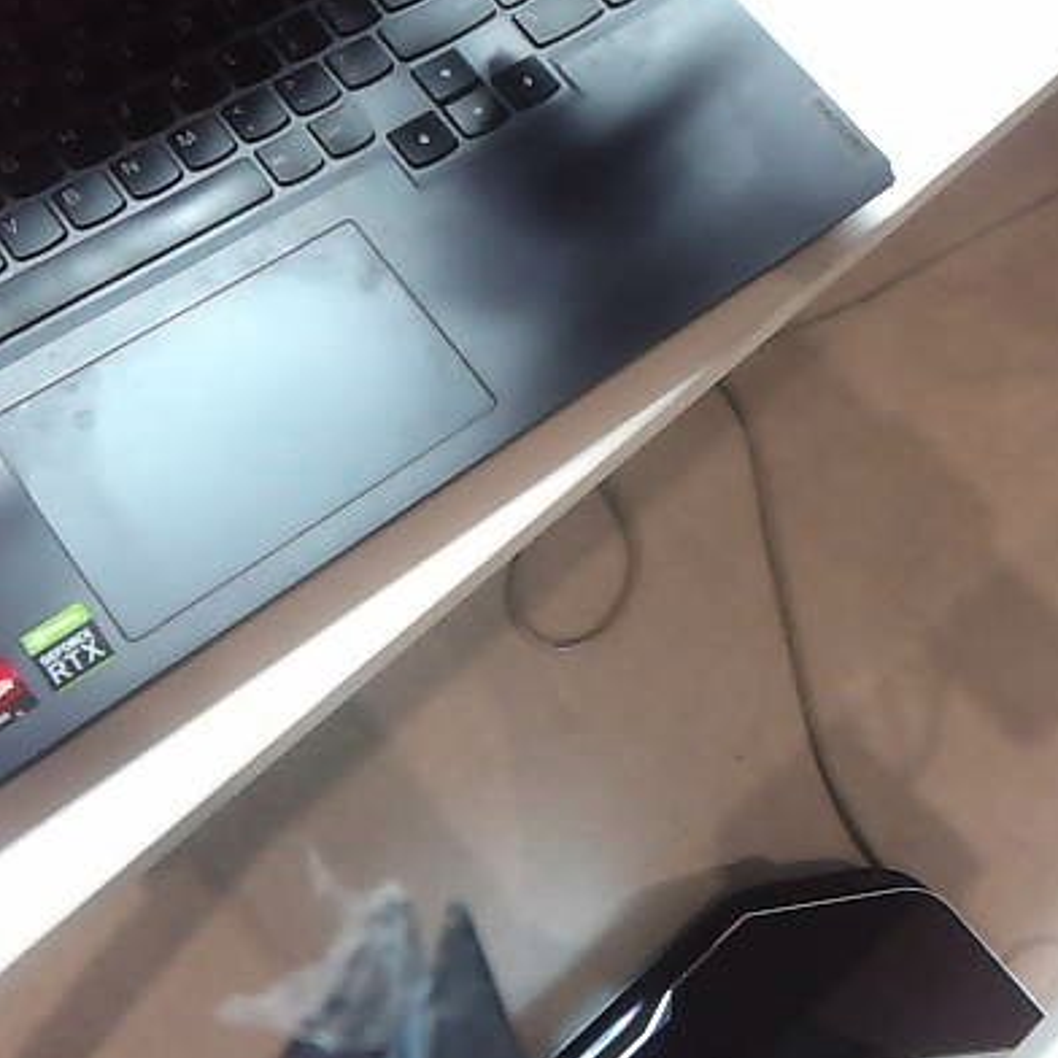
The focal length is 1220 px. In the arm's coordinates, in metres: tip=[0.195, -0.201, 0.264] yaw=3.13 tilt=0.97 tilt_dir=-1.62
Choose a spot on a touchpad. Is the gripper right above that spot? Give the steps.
Touchpad: pixel (206, 441)
Where the gripper would land: (429, 1026)
Gap right in the image ≈ -0.072 m
Gap up in the image ≈ 0.146 m
Image right, in the arm's axes = (cos(yaw), sin(yaw)) = (cos(3.13), sin(3.13)) = (-1.000, 0.012)
Image up, in the arm's axes = (-sin(yaw), cos(yaw)) = (-0.012, -1.000)
Move = gap right × image right + gap up × image up = -0.072 × (-1.000, 0.012) + 0.146 × (-0.012, -1.000) = (0.070, -0.147) m
Goal = tip + move = (0.195, -0.201) + (0.070, -0.147) = (0.265, -0.348) m
Distance to move = √(0.070² + (-0.147)²) = 0.163 m
Lined up (within 0.02 m)? 0.163 ≥ 0.02, so no
